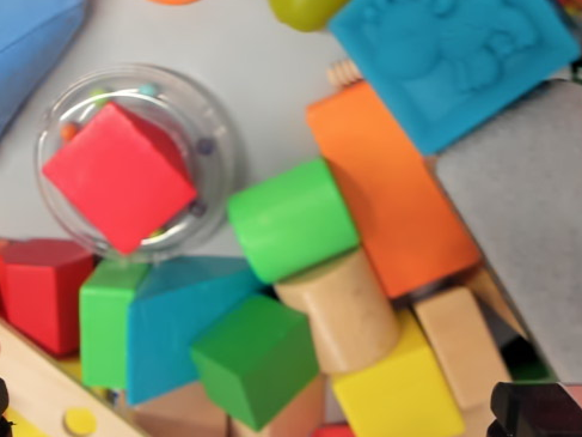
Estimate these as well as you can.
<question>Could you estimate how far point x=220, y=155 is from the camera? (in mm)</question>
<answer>268 mm from the camera.</answer>
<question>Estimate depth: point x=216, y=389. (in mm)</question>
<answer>I'd estimate 247 mm.</answer>
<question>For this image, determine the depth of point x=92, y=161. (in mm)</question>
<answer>Its depth is about 231 mm.</answer>
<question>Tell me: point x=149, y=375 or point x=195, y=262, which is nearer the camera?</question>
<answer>Point x=149, y=375 is closer to the camera.</answer>
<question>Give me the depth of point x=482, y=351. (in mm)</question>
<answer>Maybe 243 mm.</answer>
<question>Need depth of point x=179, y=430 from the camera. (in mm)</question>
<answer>Its depth is about 272 mm.</answer>
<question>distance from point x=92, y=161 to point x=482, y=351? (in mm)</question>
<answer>Somewhere around 170 mm.</answer>
